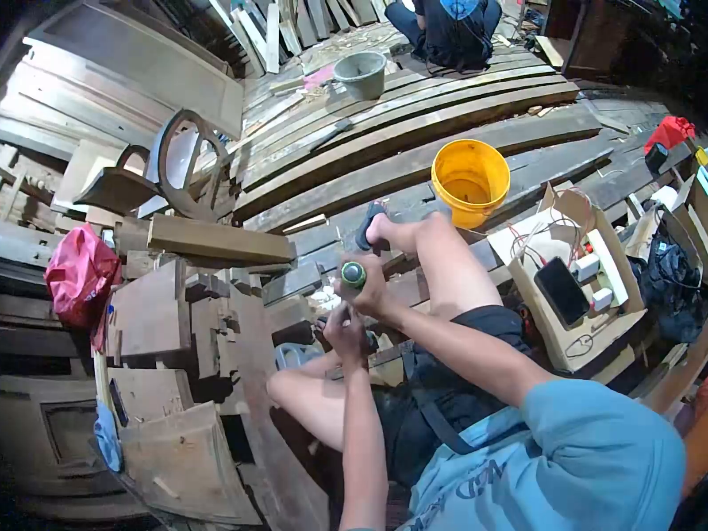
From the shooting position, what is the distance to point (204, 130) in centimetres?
125.9

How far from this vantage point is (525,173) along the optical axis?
41.48 inches

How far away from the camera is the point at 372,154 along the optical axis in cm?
125.1

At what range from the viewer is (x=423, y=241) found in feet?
1.991

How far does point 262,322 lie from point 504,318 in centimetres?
78.9

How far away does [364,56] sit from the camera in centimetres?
112.4

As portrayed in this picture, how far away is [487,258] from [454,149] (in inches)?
18.46

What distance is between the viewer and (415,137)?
1210mm

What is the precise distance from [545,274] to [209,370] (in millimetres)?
846

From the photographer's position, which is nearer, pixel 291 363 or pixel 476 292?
pixel 476 292

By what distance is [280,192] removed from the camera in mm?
1337

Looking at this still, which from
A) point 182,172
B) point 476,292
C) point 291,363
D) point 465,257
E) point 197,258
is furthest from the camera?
point 182,172

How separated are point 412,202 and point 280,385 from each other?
0.974m

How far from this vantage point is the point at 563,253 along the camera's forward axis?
0.498m

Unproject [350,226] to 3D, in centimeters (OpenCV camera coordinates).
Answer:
(-1.7, -17.8, 122.8)

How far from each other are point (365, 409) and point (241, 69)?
2.703 metres

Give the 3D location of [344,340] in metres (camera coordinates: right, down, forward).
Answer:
(-0.017, 0.134, 0.473)

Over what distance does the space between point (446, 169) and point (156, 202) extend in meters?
1.303

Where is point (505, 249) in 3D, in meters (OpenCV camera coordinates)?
(0.355, -0.040, 0.569)

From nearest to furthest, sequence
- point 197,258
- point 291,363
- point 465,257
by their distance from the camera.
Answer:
point 465,257 → point 291,363 → point 197,258

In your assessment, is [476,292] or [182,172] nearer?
[476,292]

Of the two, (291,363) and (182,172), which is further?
(182,172)

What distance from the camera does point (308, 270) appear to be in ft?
3.990
